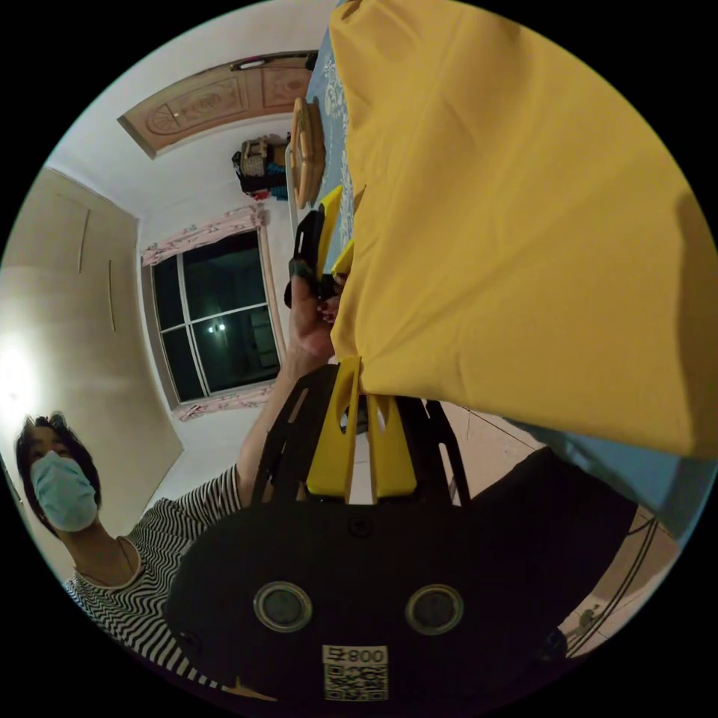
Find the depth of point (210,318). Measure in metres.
3.479 m
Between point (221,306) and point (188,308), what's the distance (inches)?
28.3 in
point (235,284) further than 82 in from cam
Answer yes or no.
yes
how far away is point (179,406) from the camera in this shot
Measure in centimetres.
334.9 cm
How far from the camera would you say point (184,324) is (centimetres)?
326.9 cm
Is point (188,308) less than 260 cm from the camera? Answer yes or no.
no
